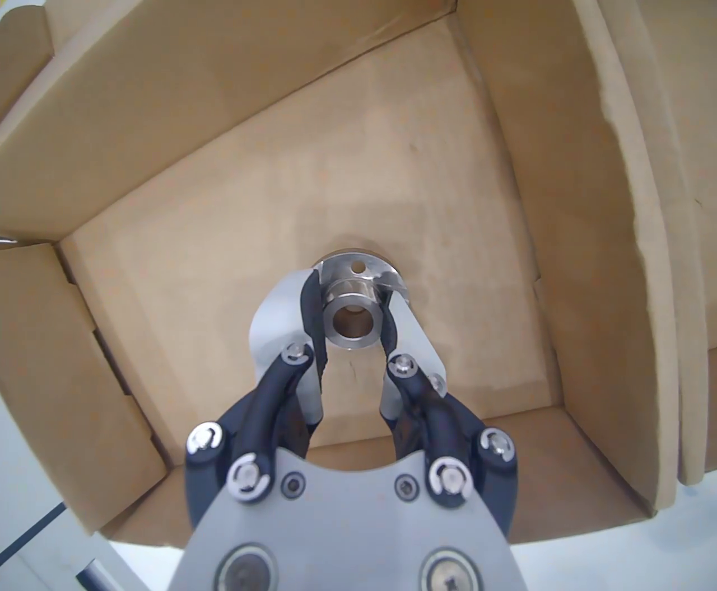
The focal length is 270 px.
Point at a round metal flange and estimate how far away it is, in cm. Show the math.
Location: (357, 282)
Edge pixels: (356, 249), (371, 344)
Span in the image = sqrt((371 - 356)^2 + (344 - 249)^2) = 96 px
Actual span: about 4.8 cm
Depth = focal length * actual span / span in the image = 270 * 4.8 / 96 = 13.5 cm
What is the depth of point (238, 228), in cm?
15.7
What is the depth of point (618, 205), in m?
0.067
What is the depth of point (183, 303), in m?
0.176
